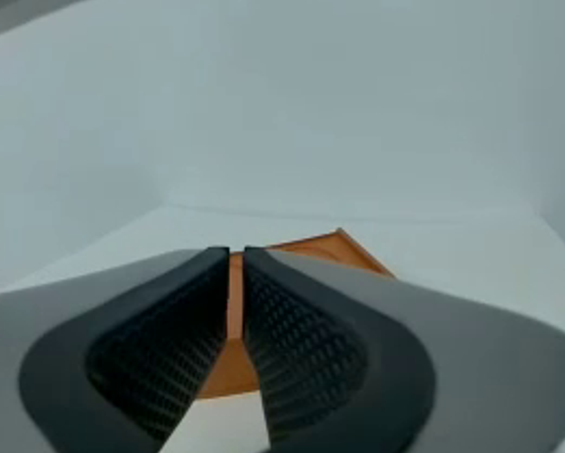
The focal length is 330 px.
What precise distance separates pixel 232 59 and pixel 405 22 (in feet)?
1.17

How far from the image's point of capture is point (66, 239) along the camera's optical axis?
41.18 inches

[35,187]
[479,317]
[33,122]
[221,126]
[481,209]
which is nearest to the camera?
[479,317]

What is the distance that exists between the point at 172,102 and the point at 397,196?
1.742ft

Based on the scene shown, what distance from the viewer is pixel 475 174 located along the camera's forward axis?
0.58 metres

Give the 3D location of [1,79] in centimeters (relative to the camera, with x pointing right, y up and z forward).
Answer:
(-108.8, 46.9, 90.2)

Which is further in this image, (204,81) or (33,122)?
(33,122)

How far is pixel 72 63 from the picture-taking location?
2.459ft

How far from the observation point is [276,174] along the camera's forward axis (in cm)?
68.9

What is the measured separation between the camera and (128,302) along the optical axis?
0.08m

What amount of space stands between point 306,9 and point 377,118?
0.25 meters

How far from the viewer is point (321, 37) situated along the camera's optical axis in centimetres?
54.4

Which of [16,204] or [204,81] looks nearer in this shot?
[204,81]

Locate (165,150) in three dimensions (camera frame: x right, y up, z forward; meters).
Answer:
(-0.283, 0.171, 0.754)

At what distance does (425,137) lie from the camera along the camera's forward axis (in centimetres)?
57.4

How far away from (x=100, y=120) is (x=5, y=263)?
3.677ft

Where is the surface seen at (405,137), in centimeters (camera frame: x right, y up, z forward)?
(23.1, 15.0, 58.4)

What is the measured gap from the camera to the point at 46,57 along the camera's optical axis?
0.78m

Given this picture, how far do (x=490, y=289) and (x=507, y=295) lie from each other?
2.5 centimetres

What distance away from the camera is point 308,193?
685mm

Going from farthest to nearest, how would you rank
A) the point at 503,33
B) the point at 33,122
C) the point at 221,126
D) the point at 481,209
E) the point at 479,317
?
the point at 33,122
the point at 221,126
the point at 481,209
the point at 503,33
the point at 479,317

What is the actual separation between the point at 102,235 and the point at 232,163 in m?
0.53

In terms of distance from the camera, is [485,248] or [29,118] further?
[29,118]
